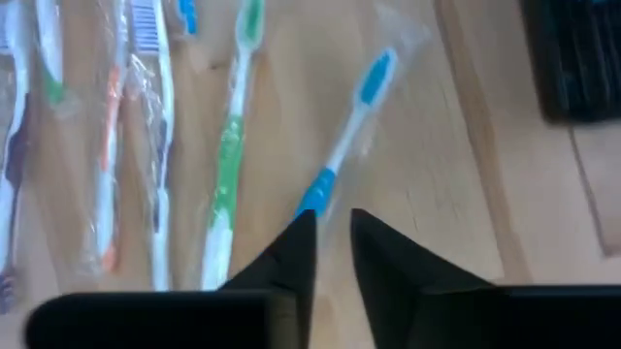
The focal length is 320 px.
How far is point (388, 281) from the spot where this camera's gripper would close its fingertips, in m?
0.04

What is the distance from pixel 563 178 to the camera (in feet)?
0.50

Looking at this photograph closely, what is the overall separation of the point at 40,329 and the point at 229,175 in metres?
0.14

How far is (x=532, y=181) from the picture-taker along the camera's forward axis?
0.508 ft

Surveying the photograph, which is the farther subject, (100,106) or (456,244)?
(100,106)

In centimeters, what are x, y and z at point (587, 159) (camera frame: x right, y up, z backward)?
(13.4, 0.6, -15.1)

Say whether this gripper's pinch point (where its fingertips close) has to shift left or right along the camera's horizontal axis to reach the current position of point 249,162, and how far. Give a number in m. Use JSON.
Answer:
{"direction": "left", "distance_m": 0.043}

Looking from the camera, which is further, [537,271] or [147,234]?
[147,234]

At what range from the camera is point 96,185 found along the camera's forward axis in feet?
0.60

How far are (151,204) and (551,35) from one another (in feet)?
0.73

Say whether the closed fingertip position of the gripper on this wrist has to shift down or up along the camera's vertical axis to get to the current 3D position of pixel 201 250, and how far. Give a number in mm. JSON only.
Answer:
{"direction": "down", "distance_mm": 26}

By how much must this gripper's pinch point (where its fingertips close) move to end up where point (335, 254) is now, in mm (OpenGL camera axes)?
(4, -26, -59)

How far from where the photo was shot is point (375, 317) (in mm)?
83

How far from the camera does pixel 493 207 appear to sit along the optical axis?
0.16 meters

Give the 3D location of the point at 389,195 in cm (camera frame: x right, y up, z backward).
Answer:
(4.2, -1.3, -16.4)

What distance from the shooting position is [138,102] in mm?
181

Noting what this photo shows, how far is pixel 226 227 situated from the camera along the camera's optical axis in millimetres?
173

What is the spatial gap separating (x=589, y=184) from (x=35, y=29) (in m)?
0.31

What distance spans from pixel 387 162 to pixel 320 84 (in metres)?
0.05

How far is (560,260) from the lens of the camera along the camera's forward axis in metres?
0.15

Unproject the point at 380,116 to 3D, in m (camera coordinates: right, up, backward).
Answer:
(0.037, 0.028, -0.163)

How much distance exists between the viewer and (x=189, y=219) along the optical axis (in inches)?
6.97

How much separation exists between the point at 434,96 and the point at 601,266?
0.12 meters

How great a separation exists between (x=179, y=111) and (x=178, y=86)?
0.01 m
